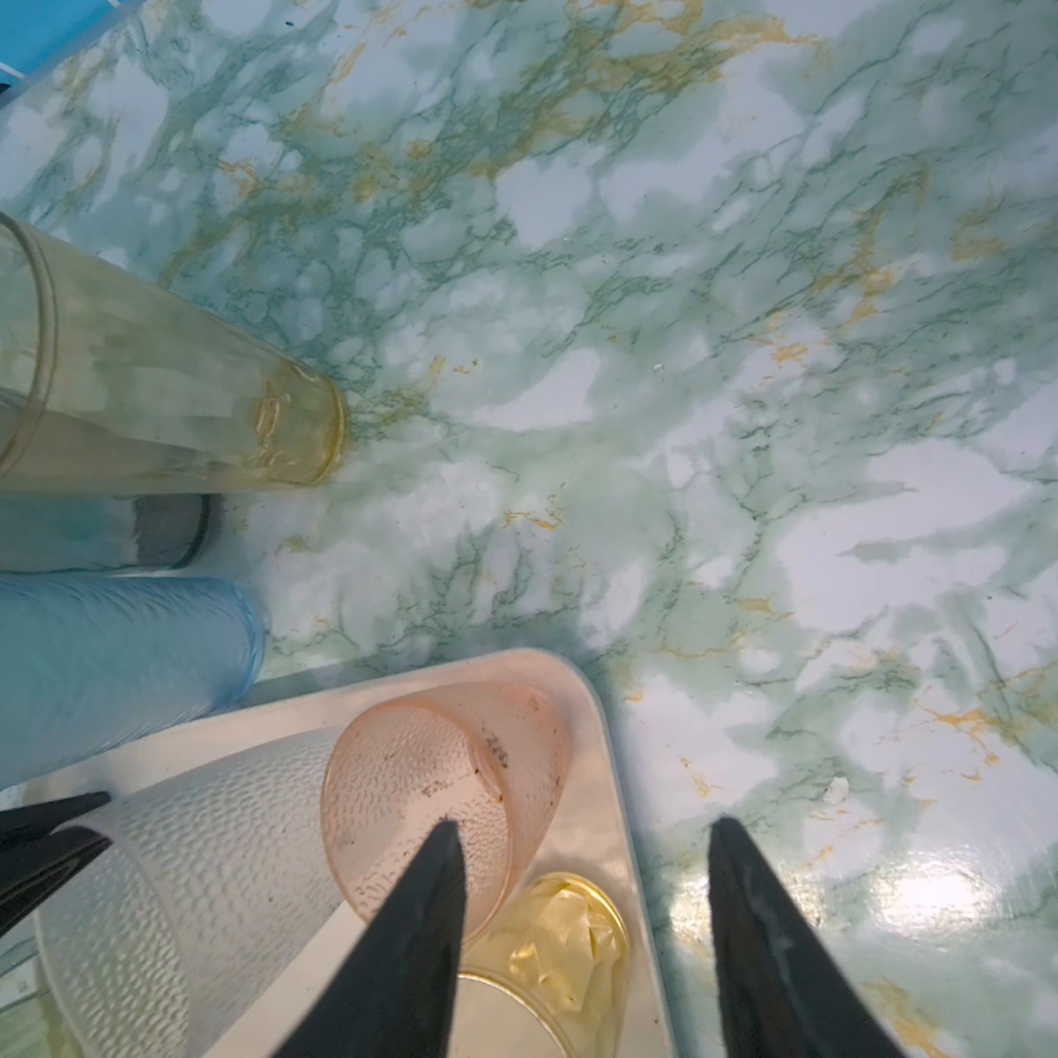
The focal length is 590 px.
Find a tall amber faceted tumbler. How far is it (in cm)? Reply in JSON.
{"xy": [63, 380], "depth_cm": 17.9}
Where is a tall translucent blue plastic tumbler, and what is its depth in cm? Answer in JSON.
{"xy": [21, 674], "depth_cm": 21.5}
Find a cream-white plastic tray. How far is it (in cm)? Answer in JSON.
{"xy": [585, 843], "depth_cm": 25.1}
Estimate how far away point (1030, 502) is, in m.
0.21
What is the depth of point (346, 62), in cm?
31.4
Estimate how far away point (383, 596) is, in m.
0.29
